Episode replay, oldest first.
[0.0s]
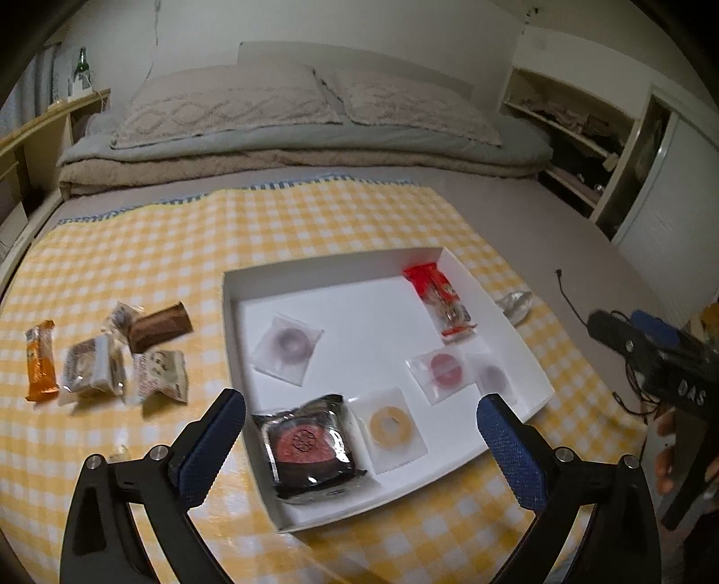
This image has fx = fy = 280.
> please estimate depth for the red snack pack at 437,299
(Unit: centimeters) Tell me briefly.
Roughly 35.7cm.
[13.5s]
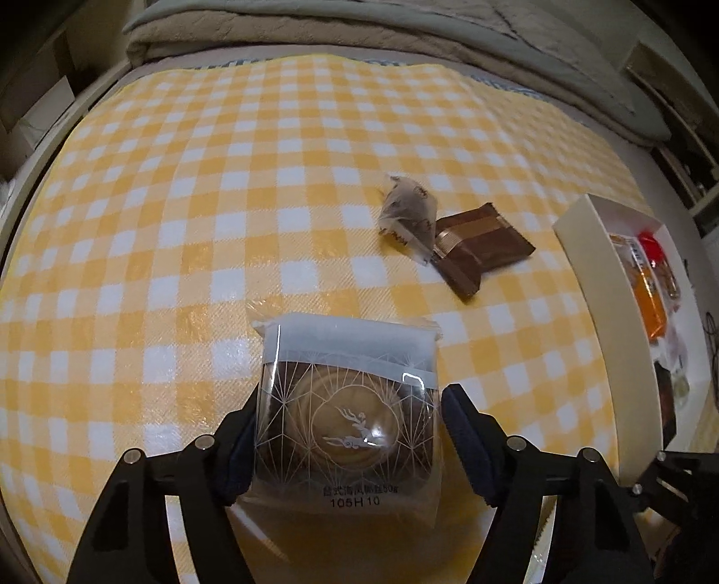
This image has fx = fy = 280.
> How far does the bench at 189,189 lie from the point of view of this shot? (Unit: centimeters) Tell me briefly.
I'd say 16.8cm.
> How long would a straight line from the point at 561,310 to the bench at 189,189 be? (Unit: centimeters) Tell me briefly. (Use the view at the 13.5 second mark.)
Approximately 31.3cm.
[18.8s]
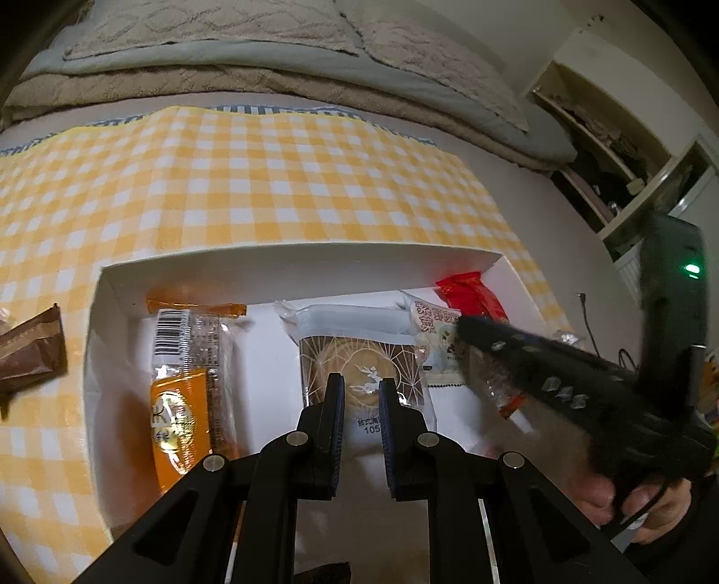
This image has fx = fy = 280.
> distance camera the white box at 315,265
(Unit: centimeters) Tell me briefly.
Estimated at 14.9cm.
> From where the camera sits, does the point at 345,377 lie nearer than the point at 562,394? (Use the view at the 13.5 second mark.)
Yes
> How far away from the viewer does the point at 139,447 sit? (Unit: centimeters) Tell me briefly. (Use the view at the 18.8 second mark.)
8.8cm.
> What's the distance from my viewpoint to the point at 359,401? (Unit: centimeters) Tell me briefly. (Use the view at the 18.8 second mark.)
Around 13.4cm.
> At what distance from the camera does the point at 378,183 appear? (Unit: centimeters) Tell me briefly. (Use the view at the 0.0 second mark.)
About 61.2cm from the camera.
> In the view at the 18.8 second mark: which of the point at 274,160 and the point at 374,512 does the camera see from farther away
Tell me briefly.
The point at 274,160 is further away.
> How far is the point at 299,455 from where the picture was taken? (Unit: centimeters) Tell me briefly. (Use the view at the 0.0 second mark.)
19.7cm.
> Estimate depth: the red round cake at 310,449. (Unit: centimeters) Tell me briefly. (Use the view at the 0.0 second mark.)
Roughly 20.2cm from the viewpoint.
